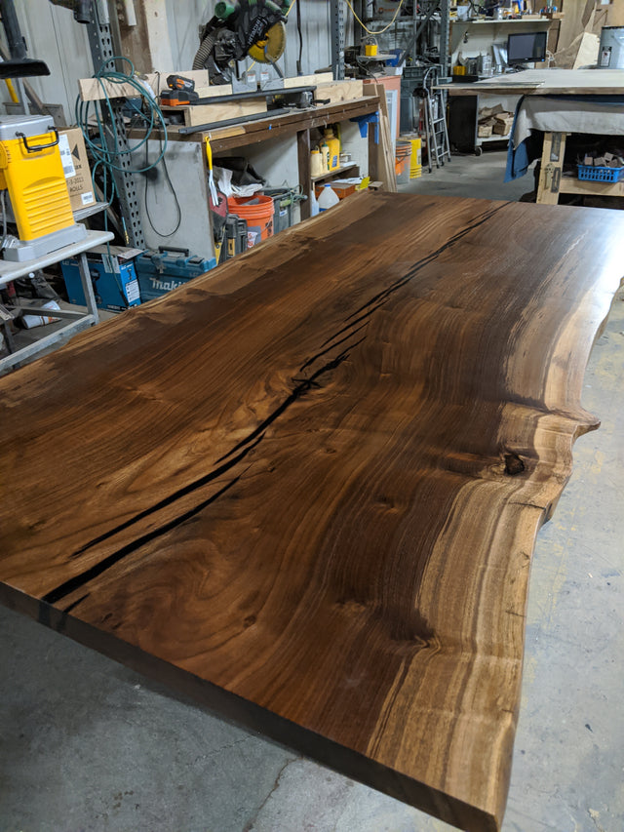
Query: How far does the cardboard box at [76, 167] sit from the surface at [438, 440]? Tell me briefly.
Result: Looks like 318 cm.
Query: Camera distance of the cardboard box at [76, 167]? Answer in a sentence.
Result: The depth is 497 cm.
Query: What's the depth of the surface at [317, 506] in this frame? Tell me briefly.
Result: Depth: 252 cm.
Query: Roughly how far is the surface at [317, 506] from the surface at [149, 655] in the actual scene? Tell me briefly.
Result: Approximately 59 cm.
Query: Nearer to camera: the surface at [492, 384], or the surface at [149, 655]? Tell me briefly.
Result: Should be the surface at [149, 655].
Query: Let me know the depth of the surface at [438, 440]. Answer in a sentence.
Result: Its depth is about 266 cm.
